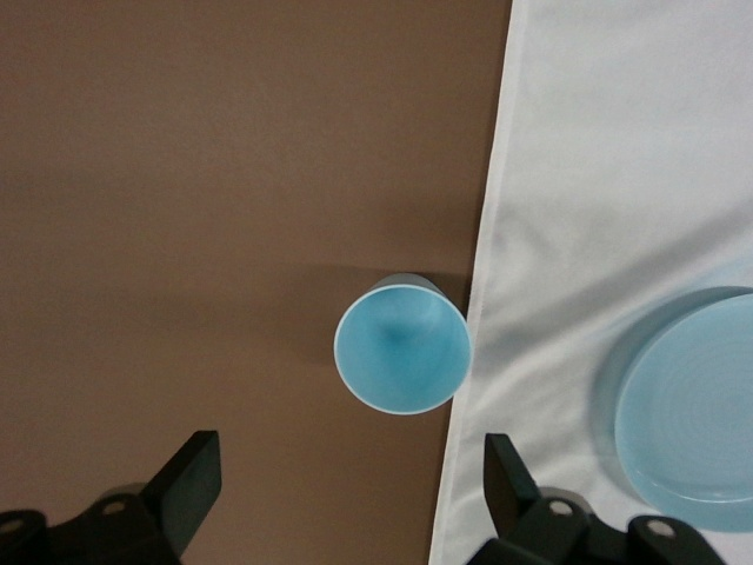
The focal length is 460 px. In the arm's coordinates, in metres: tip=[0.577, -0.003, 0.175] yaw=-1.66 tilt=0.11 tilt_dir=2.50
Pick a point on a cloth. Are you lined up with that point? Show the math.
Cloth: at (618, 205)
Where the gripper would land: (380, 328)
Gap right in the image ≈ 0.166 m
Gap up in the image ≈ 0.085 m
Image right, in the arm's axes = (cos(yaw), sin(yaw)) = (cos(-1.66), sin(-1.66)) = (-0.089, -0.996)
Image up, in the arm's axes = (-sin(yaw), cos(yaw)) = (0.996, -0.089)
Move = gap right * image right + gap up * image up = 0.166 * (-0.089, -0.996) + 0.085 * (0.996, -0.089) = (0.070, -0.173) m
New position = tip + move = (0.577, -0.003) + (0.070, -0.173) = (0.647, -0.176) m
Length of the move = sqrt(0.070^2 + (-0.173)^2) = 0.187 m
Lined up (within 0.02 m)? 0.187 >= 0.02, so no
